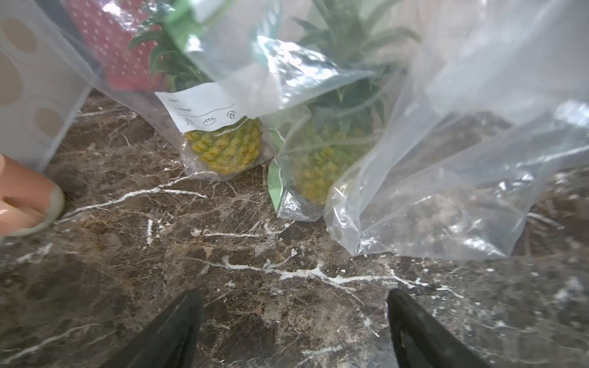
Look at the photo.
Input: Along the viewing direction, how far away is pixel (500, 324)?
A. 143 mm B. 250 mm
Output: B
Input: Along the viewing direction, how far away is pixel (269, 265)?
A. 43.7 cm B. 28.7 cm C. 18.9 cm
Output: B
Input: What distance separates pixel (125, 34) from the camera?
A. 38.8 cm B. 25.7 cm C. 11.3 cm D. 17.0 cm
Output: D
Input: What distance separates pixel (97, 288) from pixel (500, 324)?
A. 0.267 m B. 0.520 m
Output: B
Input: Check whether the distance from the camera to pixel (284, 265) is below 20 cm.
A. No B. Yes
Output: A
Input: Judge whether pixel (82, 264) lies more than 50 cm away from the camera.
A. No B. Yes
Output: A
